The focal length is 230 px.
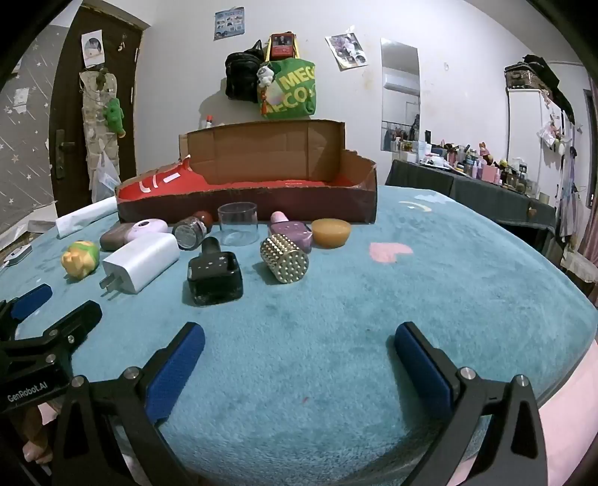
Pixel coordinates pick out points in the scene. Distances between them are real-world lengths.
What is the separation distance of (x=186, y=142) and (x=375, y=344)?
545mm

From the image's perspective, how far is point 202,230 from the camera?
204mm

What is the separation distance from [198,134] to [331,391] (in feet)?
1.785

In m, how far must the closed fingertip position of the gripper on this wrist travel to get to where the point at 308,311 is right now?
0.008

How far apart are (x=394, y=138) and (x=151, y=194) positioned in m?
1.484

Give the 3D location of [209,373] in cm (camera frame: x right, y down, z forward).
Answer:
(-4.0, 5.1, 8.8)

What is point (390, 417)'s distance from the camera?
0.069m

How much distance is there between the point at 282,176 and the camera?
48.0cm

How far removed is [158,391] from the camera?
60mm

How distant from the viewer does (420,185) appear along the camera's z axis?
104.5 cm

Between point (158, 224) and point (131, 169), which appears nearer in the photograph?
point (158, 224)

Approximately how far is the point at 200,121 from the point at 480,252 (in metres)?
1.583

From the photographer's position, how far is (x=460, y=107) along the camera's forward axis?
3.692ft

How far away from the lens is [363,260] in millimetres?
184

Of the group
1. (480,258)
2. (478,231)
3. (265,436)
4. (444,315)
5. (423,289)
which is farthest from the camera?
(478,231)

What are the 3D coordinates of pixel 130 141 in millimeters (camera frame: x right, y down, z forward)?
(-1208, -847, 1144)

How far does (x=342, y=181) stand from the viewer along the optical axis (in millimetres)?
401

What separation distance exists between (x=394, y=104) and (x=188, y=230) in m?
1.578

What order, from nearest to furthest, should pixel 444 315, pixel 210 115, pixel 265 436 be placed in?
pixel 265 436
pixel 444 315
pixel 210 115

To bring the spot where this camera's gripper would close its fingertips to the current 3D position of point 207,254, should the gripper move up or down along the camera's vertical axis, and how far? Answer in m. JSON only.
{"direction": "up", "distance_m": 0.040}

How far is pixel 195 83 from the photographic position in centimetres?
105.6

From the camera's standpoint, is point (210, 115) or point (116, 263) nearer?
point (116, 263)

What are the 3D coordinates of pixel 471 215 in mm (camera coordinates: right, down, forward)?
(311, -80, 324)

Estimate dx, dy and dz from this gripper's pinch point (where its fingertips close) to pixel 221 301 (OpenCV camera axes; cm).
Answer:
(-5.0, -1.0, 0.6)

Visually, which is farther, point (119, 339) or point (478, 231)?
point (478, 231)

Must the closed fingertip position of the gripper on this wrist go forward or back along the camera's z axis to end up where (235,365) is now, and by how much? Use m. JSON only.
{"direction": "back", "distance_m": 0.035}

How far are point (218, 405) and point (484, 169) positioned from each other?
1.779 m
